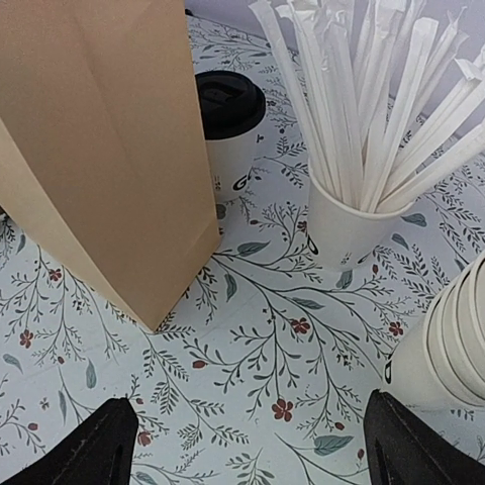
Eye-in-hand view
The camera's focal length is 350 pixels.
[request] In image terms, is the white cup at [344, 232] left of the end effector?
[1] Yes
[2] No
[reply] 2
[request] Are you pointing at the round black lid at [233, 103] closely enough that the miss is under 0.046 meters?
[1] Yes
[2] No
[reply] 2
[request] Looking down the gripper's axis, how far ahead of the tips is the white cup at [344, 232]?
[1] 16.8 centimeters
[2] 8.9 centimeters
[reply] 1
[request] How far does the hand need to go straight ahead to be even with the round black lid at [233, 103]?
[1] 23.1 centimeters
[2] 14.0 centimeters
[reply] 1
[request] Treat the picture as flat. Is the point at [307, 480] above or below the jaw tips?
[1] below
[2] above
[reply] 1
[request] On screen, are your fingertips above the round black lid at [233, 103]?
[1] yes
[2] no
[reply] 2
